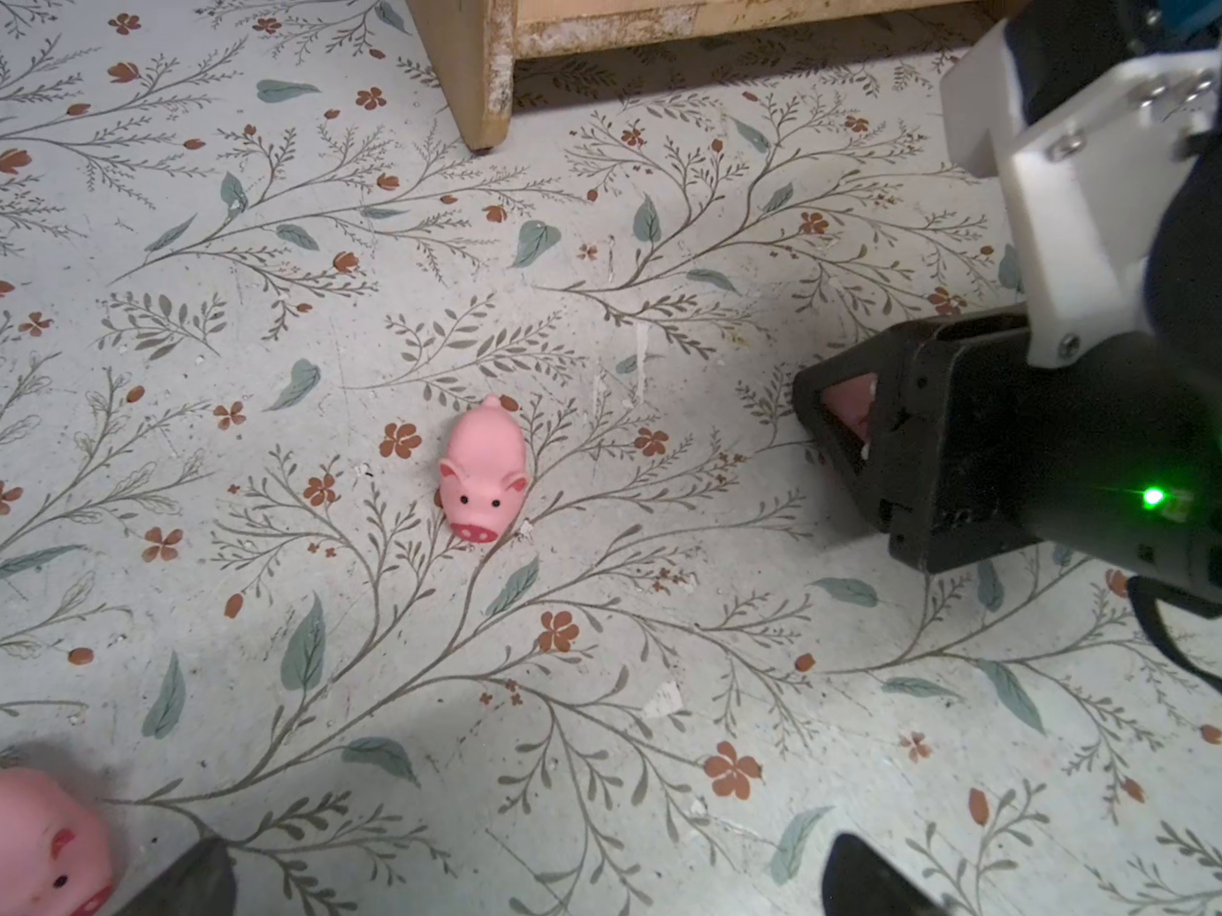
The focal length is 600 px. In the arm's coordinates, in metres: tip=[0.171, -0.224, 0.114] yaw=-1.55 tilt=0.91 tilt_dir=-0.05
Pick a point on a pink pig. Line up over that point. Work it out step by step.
Pink pig: at (22, 859)
Spot straight below the gripper: (493, 855)
Offset right in the image ≈ -0.124 m
Offset up in the image ≈ 0.001 m
Image right, in the arm's axes = (cos(yaw), sin(yaw)) = (cos(-1.55), sin(-1.55)) = (0.021, -1.000)
Image up, in the arm's axes = (-sin(yaw), cos(yaw)) = (1.000, 0.021)
Move = offset right × image right + offset up × image up = -0.124 × (0.021, -1.000) + 0.001 × (1.000, 0.021) = (-0.002, 0.124) m
Target = tip + move = (0.171, -0.224) + (-0.002, 0.124) = (0.169, -0.100) m
Length of the move = √((-0.002)² + 0.124²) = 0.124 m
Lined up before the move (within 0.02 m)? 0.124 ≥ 0.02, so no
